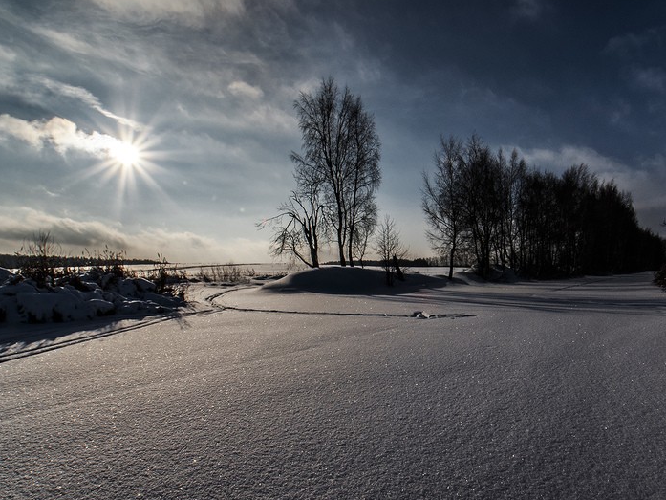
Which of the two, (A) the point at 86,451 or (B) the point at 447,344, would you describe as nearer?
(A) the point at 86,451

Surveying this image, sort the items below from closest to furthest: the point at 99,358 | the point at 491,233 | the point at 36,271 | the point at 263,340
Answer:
the point at 99,358, the point at 263,340, the point at 36,271, the point at 491,233

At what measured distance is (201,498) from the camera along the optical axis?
91 centimetres

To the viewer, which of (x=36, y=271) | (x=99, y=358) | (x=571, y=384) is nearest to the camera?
(x=571, y=384)

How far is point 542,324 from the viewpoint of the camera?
3225 mm

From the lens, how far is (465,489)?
91cm

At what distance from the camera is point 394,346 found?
2551mm

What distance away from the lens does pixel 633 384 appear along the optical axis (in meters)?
1.58

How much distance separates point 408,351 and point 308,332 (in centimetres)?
121

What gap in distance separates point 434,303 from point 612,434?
509 centimetres

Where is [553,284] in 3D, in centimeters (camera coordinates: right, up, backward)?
(914, -142, -1330)

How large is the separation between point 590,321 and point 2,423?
4446 millimetres

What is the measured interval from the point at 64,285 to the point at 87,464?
545cm

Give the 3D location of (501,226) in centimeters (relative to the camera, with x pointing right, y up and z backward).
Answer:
(1089, 153, -2093)

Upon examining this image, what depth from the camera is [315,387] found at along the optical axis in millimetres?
1702

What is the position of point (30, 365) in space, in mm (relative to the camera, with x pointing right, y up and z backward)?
(-2054, -788, -2333)

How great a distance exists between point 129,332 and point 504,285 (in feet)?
47.0

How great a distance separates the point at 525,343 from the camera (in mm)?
2453

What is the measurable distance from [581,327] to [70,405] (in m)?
3.82

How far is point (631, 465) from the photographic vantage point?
0.98 metres

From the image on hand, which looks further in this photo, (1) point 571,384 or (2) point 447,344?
(2) point 447,344

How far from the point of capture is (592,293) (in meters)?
7.64

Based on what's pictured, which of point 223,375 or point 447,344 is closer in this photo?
point 223,375
